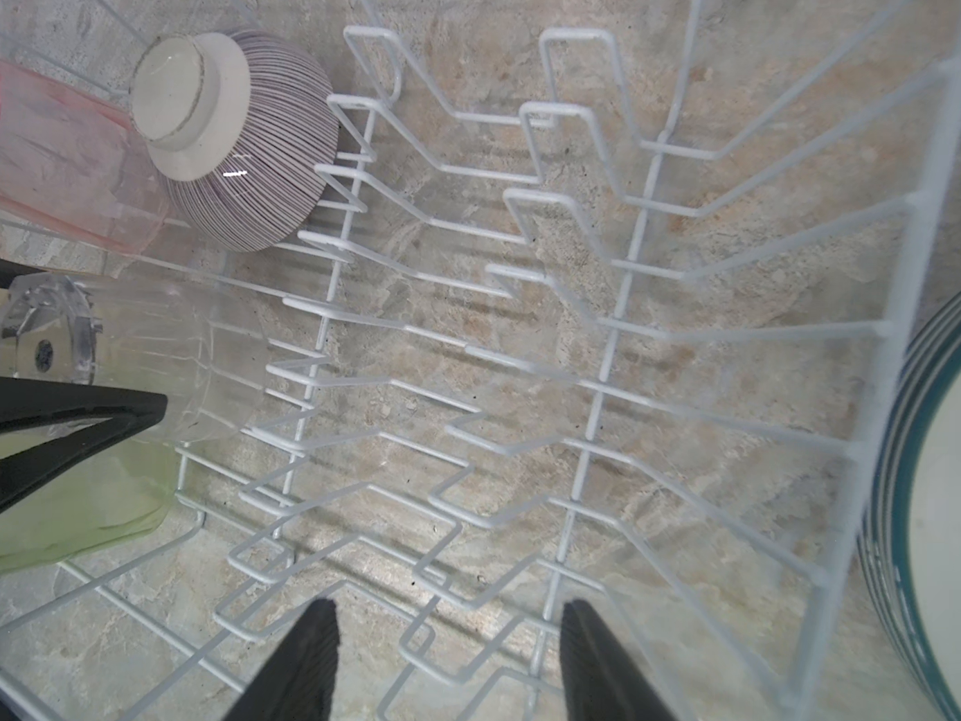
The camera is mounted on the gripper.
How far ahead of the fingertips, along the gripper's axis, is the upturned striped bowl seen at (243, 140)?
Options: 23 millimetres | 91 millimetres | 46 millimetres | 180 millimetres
180 millimetres
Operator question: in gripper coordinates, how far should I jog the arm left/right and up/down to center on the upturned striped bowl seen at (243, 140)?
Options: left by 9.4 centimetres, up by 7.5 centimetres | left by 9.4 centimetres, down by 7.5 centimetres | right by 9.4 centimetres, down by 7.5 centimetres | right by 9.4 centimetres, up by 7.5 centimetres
left by 9.4 centimetres, up by 7.5 centimetres
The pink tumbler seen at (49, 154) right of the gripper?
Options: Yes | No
No
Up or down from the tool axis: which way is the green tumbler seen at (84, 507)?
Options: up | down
down
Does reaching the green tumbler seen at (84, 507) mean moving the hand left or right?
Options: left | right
left
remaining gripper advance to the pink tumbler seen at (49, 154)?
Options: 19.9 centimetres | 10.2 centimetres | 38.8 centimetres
19.9 centimetres
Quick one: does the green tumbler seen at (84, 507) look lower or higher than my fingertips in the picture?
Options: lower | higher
higher
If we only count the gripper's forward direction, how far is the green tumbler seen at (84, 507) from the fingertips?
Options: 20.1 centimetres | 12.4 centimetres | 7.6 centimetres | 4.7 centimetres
12.4 centimetres
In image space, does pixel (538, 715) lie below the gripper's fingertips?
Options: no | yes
yes
